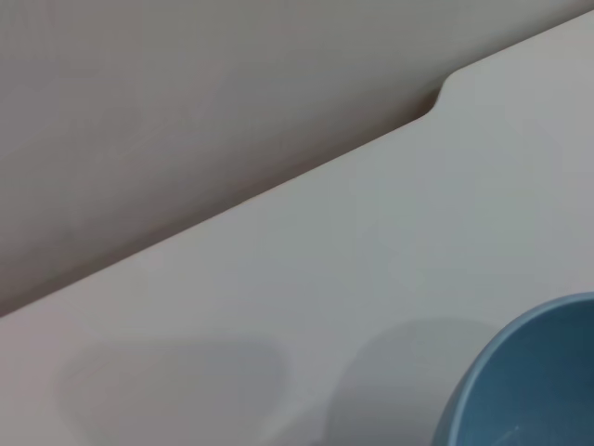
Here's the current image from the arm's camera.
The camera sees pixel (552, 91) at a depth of 42.9 cm.
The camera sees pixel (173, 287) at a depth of 29.7 cm.
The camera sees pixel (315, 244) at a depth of 32.2 cm.
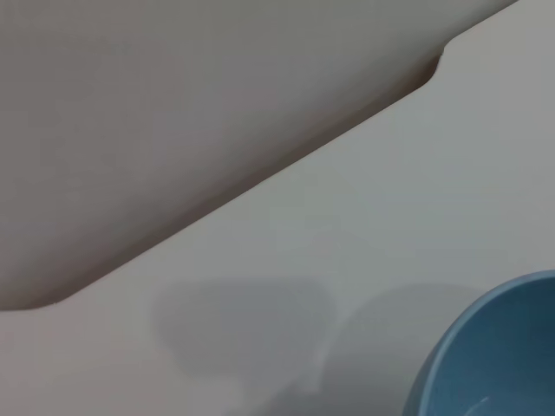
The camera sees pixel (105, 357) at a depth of 29.7 cm.
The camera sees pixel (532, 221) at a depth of 33.3 cm.
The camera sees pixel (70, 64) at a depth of 25.2 cm.
